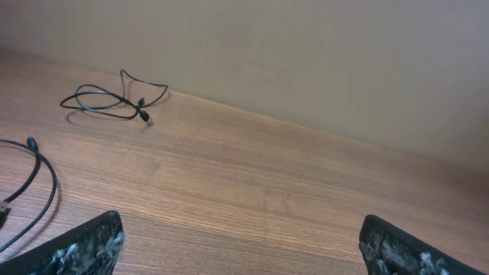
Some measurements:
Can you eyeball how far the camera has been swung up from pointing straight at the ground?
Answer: approximately 61°
